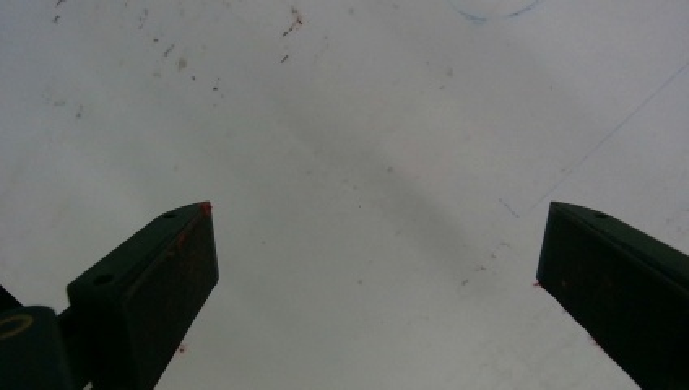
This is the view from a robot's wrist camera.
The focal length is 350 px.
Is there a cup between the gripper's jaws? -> No, nothing is between them.
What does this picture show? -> Two dark gripper jaws are open over a pale, empty surface with scattered specks, smudges and faint blue lines.
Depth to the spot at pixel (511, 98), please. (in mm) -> 239 millimeters
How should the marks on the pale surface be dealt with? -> Wipe them gently with a damp cloth.
